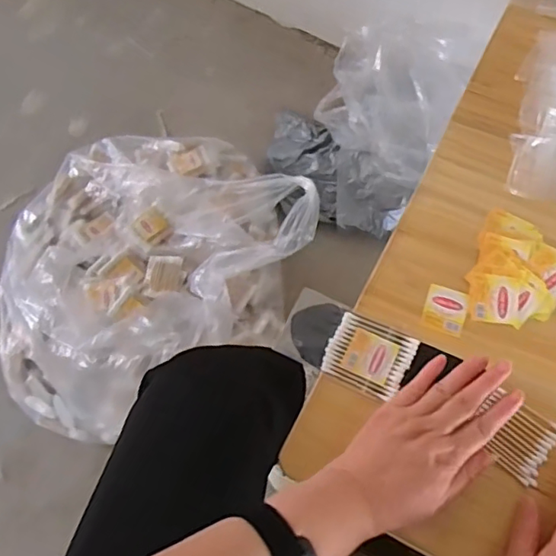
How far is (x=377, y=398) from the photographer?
497mm

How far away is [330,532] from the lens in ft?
1.29

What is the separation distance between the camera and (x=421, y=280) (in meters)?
0.52

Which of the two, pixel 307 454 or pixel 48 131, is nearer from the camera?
pixel 307 454

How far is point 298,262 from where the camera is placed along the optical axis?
1.10 metres

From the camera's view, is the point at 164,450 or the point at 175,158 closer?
the point at 164,450

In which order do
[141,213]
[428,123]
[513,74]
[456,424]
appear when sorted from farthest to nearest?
1. [141,213]
2. [428,123]
3. [513,74]
4. [456,424]

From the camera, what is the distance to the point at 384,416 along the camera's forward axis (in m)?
0.46

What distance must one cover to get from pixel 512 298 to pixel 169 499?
13.66 inches

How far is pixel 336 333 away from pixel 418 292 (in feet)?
0.29

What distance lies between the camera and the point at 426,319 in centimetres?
51.4

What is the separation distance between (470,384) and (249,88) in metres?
0.97

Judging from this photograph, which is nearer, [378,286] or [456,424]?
[456,424]

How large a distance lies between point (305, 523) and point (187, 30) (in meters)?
1.21

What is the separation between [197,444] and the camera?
49.0 centimetres

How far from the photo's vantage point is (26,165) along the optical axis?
52.68 inches

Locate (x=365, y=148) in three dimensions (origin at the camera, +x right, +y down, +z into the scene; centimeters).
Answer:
(16.3, -24.2, 100.0)

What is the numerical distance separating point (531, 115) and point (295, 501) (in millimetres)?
438

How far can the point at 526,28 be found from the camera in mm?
588

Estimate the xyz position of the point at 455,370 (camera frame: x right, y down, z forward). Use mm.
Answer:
(151, 78, 460)

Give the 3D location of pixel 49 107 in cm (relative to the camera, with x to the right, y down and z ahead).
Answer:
(-52.7, -40.1, 132.2)

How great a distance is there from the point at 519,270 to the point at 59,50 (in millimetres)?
1240

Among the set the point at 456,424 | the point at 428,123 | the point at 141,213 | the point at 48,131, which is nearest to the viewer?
the point at 456,424
